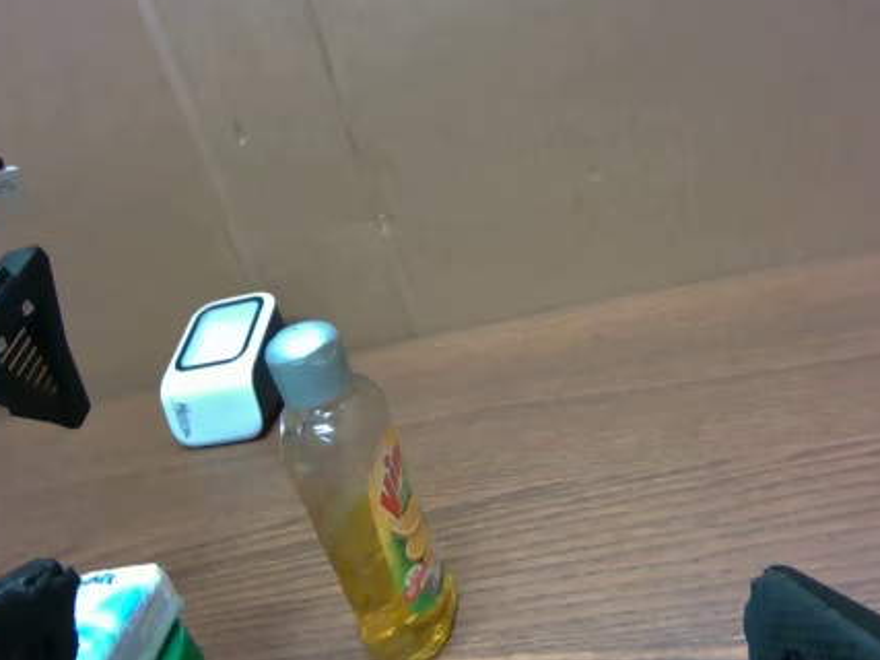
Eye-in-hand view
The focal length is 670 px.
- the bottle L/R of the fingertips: left
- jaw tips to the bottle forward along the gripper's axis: 16.0 centimeters
